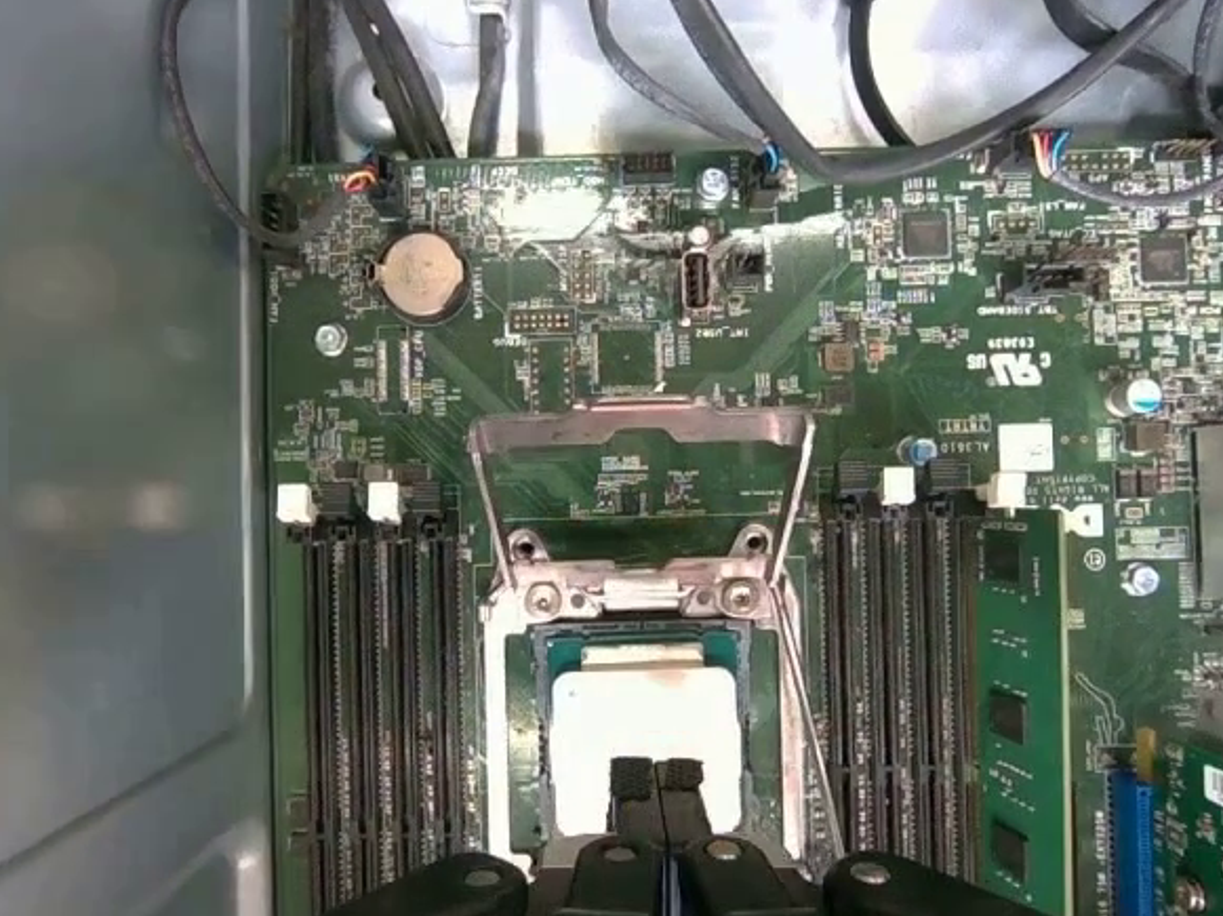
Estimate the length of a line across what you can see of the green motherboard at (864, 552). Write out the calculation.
Real size ≈ 22.4 cm
Opposite edges: (272, 552), (1198, 552)
Size in pixels = 1198 - 272 = 926 px
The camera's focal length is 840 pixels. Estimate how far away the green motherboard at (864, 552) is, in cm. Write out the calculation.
Depth = focal length × real size / size in pixels = 840 × 22.4 / 926 = 20.3 cm
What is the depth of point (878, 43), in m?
0.218
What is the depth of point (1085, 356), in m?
0.202
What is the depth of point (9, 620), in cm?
12.1
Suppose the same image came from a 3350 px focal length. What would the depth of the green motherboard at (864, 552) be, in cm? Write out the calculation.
Depth = focal length × real size / size in pixels = 3350 × 22.4 / 926 = 81.0 cm
